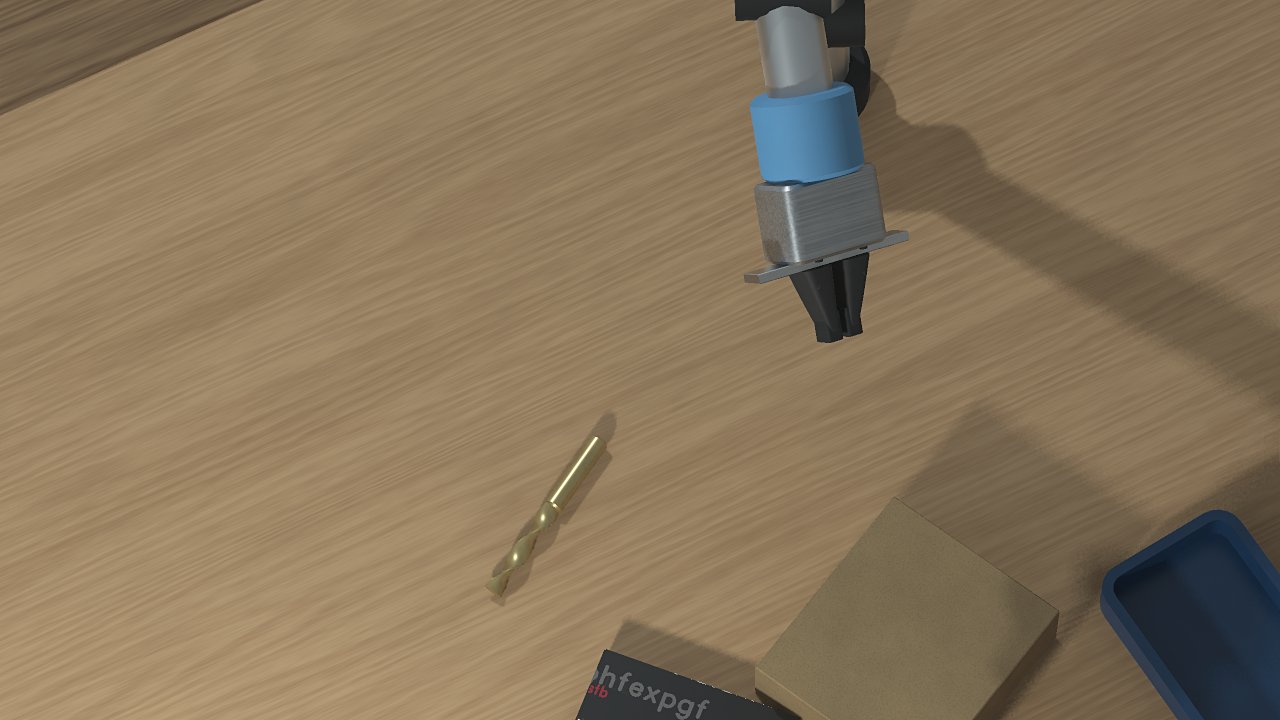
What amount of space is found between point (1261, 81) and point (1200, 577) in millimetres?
359

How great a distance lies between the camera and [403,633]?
3.151m

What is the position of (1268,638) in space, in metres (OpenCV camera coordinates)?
(0.395, 0.175, 3.131)

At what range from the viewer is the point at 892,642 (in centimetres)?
309.0

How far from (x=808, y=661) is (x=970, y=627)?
0.103 metres

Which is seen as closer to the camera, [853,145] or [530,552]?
[853,145]

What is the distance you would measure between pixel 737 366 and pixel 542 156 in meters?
0.200

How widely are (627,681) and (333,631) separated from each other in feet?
0.631

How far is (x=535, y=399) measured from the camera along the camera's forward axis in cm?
321.5

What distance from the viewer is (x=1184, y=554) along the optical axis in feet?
10.353

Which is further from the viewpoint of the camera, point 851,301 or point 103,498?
point 103,498

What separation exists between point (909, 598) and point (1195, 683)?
189 millimetres

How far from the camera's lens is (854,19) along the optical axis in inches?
124.96

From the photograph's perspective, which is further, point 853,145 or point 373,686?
point 373,686

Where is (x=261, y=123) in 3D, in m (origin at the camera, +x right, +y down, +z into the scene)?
(-0.251, -0.157, 3.303)

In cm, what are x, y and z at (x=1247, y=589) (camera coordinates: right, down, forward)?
(38.4, 14.5, 314.5)

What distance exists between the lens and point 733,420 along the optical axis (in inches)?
126.20

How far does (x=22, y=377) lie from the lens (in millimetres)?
3231

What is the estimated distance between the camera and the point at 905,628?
309.4cm

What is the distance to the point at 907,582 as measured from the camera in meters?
3.106

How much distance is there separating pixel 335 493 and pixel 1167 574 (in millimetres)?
533
